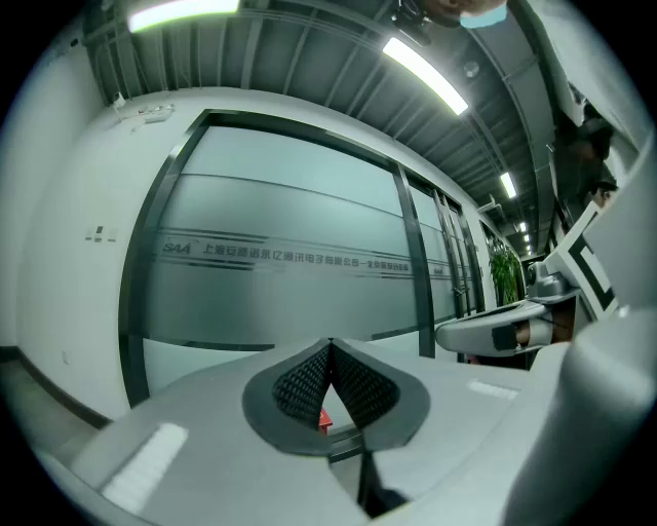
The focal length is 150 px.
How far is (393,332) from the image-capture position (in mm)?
1052

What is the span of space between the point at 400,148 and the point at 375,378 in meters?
2.579

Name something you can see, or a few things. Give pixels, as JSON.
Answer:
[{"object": "frosted glass wall", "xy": [278, 256]}, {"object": "green leafy plant", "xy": [505, 275]}, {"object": "red fire extinguisher box", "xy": [323, 419]}]

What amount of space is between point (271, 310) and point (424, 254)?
129.1cm

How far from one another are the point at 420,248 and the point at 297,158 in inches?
51.17

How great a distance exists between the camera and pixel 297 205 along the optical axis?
1.014 meters

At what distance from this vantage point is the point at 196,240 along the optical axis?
0.728 m

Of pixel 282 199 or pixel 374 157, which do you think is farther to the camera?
pixel 374 157

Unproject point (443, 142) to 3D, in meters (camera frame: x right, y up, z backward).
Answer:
(1.858, 1.931, -1.765)

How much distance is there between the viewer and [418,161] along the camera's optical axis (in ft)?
6.094

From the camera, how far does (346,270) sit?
40.64 inches

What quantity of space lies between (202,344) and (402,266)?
1.485 m

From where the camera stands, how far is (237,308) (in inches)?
29.15

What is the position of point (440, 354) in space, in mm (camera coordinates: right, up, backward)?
(1048, -864, -1128)

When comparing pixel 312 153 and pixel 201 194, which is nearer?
pixel 201 194

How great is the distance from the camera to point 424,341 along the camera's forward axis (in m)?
1.078

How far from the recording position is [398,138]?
1.876 metres

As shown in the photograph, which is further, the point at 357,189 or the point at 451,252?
the point at 451,252
